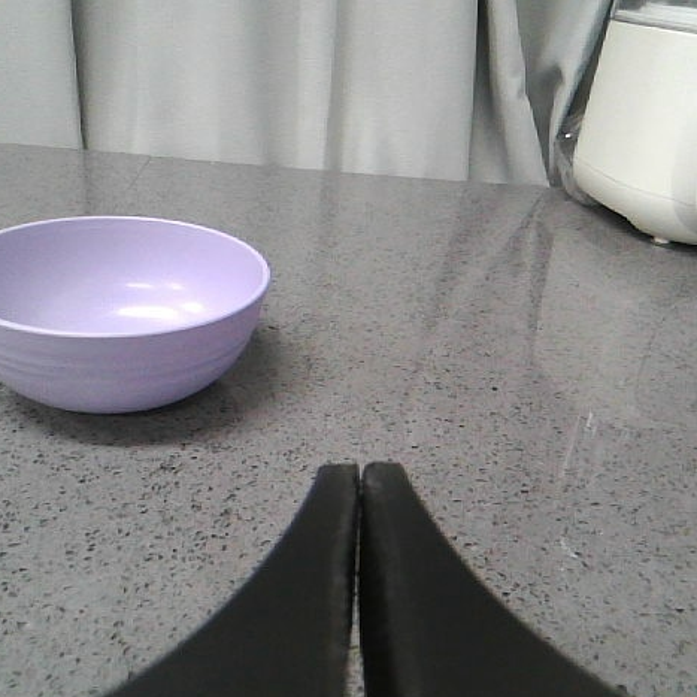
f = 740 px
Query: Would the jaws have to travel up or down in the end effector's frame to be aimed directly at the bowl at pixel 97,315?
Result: To aim directly at the bowl at pixel 97,315, the end effector must shift, in its own frame, down.
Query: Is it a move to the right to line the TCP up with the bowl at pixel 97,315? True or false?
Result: False.
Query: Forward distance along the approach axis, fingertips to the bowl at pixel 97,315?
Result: Only counting the approach direction, the bowl at pixel 97,315 is forward of the fingertip plane by 25 cm.
